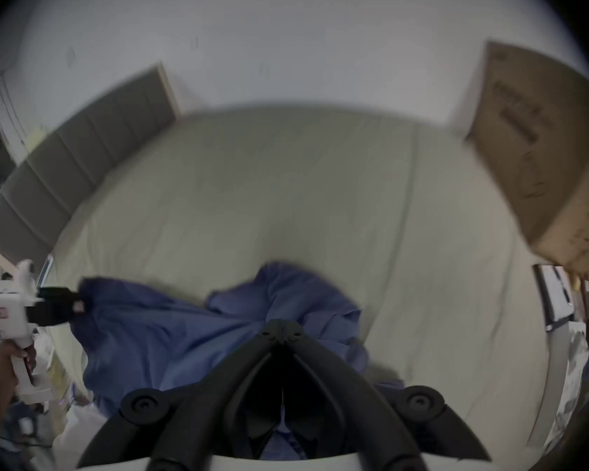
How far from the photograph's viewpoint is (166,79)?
70.1 cm

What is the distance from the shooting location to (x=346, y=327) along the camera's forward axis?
8.03 inches

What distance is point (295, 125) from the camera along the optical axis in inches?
20.36

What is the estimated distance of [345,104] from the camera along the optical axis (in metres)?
0.62

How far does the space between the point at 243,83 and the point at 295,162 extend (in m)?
0.70

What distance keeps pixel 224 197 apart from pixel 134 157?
541mm

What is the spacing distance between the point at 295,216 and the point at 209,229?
0.15 m

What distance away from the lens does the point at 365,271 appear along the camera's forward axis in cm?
26.4

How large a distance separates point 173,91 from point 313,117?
0.89 metres

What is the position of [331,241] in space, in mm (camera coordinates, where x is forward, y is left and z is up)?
(294, -55, -10)

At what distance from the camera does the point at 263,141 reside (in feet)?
1.56

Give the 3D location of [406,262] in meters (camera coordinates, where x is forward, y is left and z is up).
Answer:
(0.267, -0.167, -0.039)

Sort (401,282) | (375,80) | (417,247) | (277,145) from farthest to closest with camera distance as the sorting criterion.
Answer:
(375,80), (277,145), (417,247), (401,282)

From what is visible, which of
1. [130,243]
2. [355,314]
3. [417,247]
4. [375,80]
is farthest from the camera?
[375,80]

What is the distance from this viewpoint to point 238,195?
363 mm

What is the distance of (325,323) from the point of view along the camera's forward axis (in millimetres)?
204

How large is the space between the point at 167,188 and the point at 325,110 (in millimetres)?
539

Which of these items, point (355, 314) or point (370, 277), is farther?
point (370, 277)

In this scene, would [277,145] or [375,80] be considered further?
[375,80]

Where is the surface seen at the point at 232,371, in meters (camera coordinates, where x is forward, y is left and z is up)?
(0.060, 0.022, -0.050)

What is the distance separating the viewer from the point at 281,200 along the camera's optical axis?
347 millimetres

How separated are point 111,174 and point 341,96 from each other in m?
0.97

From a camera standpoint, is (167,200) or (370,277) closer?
(370,277)
